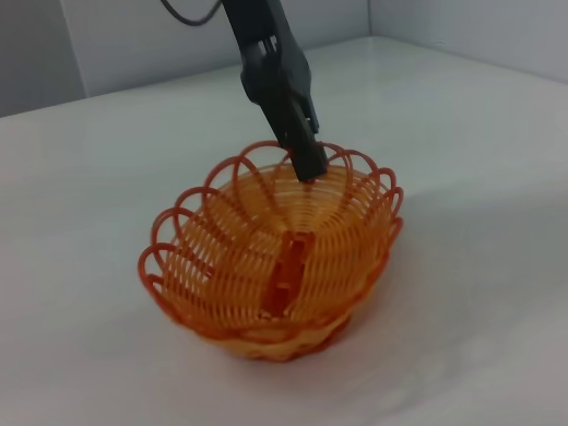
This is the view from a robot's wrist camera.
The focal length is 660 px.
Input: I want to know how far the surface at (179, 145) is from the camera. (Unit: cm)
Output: 61.6 cm.
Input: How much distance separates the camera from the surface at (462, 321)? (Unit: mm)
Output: It's 324 mm away.
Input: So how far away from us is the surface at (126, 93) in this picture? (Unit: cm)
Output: The depth is 81.8 cm.
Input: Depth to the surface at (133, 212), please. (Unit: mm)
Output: I'd say 492 mm.
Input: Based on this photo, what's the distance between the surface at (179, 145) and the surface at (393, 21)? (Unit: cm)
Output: About 41.1 cm.
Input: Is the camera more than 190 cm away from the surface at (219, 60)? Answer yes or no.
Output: no
